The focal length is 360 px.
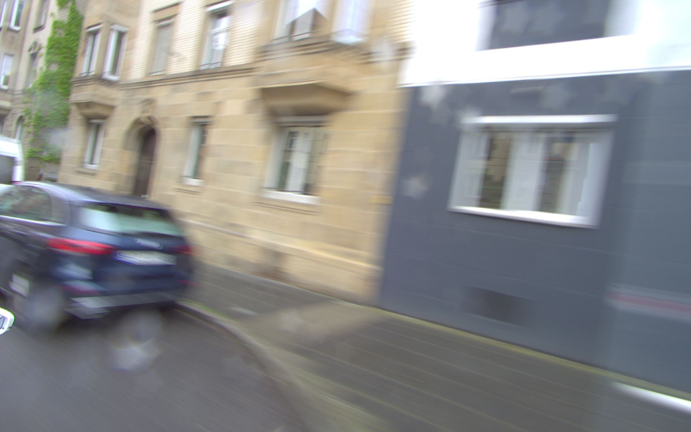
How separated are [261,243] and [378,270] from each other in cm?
311

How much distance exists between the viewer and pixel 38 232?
3776 millimetres

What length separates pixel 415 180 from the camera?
6453 mm

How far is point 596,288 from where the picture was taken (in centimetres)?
488

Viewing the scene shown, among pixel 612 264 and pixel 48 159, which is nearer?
pixel 612 264

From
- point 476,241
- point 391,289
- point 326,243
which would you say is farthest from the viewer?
point 326,243

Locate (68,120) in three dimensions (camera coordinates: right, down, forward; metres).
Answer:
(-14.42, -5.23, 18.37)

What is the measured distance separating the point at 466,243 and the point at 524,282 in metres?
1.01

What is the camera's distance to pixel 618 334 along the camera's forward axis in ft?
15.4

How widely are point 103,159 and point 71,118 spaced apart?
13.2 feet

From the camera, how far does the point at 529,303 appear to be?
207 inches

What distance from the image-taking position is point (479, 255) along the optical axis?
572cm

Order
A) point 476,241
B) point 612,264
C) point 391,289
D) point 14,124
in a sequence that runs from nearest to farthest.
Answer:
1. point 612,264
2. point 476,241
3. point 391,289
4. point 14,124

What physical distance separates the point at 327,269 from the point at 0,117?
23776mm

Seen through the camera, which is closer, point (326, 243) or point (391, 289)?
point (391, 289)

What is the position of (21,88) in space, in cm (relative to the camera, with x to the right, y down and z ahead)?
(-1776, -721, 1935)

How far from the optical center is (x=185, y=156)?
10.6m

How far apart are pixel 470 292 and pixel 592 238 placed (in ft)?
6.07

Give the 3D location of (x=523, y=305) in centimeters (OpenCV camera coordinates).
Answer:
(273, 118, 548)

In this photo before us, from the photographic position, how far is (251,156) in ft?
29.2

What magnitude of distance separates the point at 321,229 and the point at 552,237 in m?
4.23

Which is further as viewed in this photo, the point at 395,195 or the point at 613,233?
the point at 395,195

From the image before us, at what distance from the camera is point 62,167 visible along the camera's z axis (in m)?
18.0
